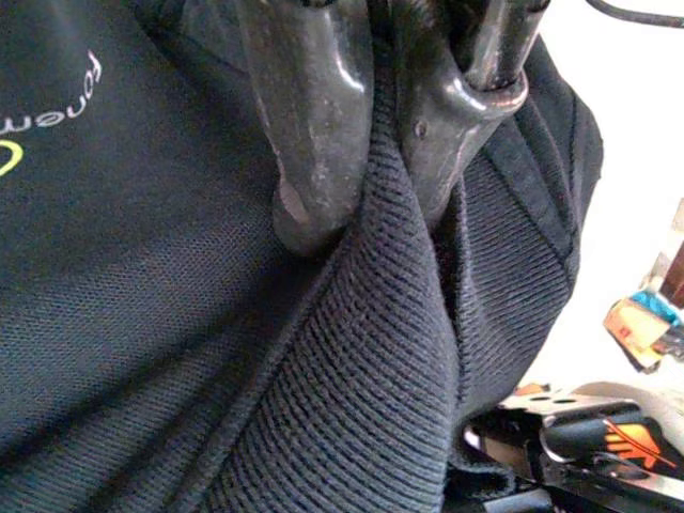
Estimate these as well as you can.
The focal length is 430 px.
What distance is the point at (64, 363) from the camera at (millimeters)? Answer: About 91 millimeters from the camera.
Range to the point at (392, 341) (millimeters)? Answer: 62 millimeters or so.
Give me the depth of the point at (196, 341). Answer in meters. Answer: Somewhere near 0.091 meters.
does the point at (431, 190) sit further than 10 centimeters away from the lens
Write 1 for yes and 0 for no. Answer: 0
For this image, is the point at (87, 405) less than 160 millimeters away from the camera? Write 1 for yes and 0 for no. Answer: 1
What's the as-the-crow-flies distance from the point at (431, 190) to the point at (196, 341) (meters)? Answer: Looks like 0.059 meters.
